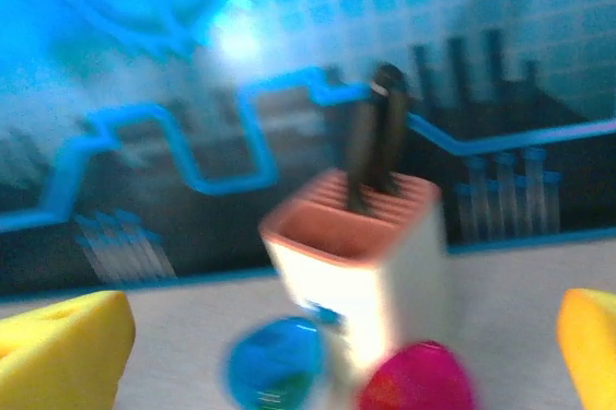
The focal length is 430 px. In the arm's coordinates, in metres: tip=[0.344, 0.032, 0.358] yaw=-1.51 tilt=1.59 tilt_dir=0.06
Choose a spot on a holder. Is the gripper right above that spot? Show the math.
Holder: at (363, 259)
Where the gripper would land: below the image
Gap right in the image ≈ -0.017 m
Gap up in the image ≈ 0.197 m
Image right, in the arm's axes = (cos(yaw), sin(yaw)) = (cos(-1.51), sin(-1.51)) = (0.061, -0.998)
Image up, in the arm's axes = (-sin(yaw), cos(yaw)) = (0.998, 0.061)
Move = gap right · image right + gap up · image up = -0.017 · (0.061, -0.998) + 0.197 · (0.998, 0.061) = (0.196, 0.029) m
New position = tip + move = (0.344, 0.032) + (0.196, 0.029) = (0.540, 0.061) m
Distance to move = √(0.196² + 0.029²) = 0.198 m
Lined up (within 0.02 m)? 0.198 ≥ 0.02, so no
